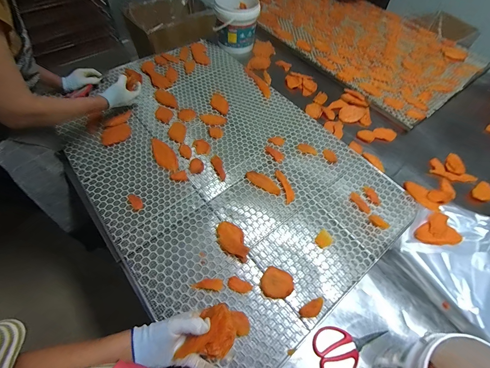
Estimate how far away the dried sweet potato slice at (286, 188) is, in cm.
75.8
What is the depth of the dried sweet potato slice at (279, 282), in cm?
60.1
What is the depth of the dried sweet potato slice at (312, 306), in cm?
57.6
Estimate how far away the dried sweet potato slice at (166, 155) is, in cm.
80.8
